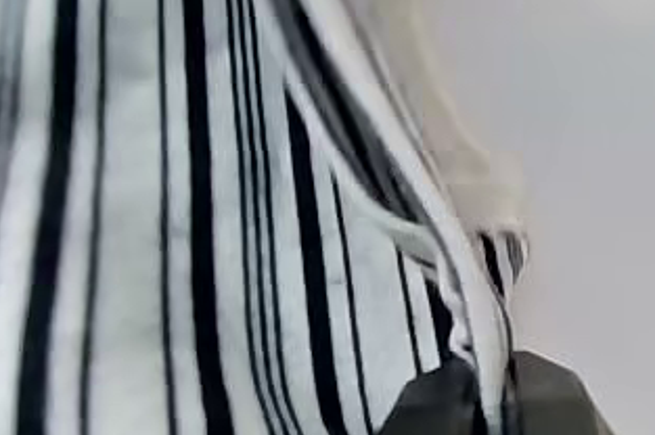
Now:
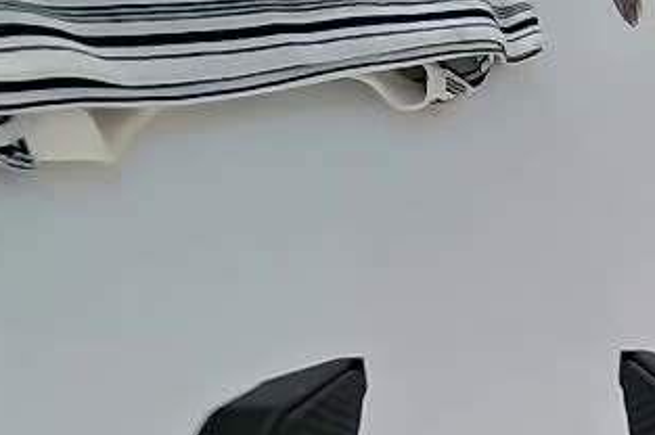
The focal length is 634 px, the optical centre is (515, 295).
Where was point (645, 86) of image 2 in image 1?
out of view
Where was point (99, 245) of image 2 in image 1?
out of view
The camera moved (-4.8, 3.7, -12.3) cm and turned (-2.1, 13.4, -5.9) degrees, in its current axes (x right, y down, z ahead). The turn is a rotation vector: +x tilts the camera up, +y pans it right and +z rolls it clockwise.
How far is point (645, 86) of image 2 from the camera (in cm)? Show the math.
In image 1: out of view, so can't triangulate
Estimated depth ≈ 41.3 cm
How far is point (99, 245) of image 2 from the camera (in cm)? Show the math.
In image 1: out of view, so can't triangulate
Estimated depth ≈ 16.8 cm
